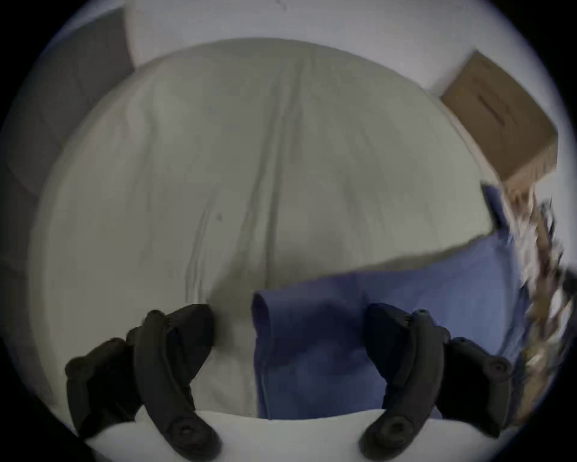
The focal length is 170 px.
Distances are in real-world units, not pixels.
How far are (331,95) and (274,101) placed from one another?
0.07m

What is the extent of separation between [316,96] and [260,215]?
5.94 inches

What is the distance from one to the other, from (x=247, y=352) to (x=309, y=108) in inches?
7.60

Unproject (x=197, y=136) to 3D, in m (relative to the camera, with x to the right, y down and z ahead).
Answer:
(-0.071, -0.074, 0.107)

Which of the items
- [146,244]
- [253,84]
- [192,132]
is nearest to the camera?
[146,244]

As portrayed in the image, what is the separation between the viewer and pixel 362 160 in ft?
0.40

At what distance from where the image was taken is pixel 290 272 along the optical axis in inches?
3.45

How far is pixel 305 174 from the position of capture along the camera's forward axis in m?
0.11

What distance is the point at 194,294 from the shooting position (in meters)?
0.08

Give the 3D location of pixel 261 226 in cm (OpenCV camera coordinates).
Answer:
(-1.5, -0.3, 9.3)

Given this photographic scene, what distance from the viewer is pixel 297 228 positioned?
0.314 feet

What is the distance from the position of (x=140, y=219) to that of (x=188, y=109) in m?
0.11

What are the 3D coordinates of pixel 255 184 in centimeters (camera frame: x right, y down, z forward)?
(-2.0, -2.9, 10.0)

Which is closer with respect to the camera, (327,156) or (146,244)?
(146,244)

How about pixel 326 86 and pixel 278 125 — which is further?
pixel 326 86

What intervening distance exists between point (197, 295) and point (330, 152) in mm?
128

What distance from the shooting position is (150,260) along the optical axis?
7.8cm

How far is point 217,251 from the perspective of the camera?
0.09m

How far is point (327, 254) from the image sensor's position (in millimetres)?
94

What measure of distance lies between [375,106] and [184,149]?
222mm

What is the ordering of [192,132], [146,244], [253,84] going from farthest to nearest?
[253,84] → [192,132] → [146,244]

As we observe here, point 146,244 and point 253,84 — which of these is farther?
point 253,84

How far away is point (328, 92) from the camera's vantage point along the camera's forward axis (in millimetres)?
153
